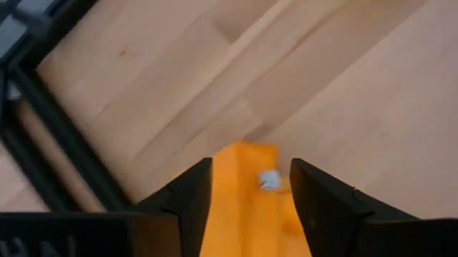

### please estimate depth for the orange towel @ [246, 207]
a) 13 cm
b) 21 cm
b

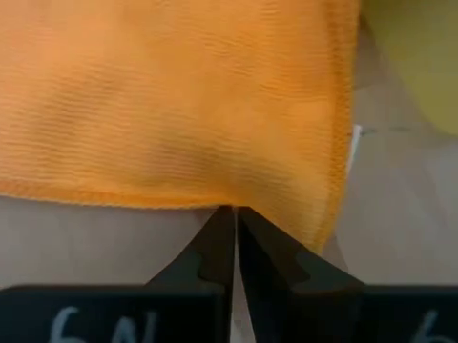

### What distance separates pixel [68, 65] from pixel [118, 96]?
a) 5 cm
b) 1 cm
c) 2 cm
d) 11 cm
c

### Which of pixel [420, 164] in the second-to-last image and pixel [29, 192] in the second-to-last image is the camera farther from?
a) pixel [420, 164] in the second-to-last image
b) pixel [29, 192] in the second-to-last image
b

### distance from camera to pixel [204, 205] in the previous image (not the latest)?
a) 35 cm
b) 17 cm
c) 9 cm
c

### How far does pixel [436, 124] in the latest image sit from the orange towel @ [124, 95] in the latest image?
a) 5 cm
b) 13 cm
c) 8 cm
b

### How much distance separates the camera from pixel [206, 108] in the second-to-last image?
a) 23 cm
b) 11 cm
a

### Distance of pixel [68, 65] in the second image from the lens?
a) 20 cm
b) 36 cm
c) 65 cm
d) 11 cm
d

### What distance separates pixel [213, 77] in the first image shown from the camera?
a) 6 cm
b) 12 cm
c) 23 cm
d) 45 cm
c

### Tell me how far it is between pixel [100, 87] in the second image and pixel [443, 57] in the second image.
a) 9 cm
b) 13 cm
b

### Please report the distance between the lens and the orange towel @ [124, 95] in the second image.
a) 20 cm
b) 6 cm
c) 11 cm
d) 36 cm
c

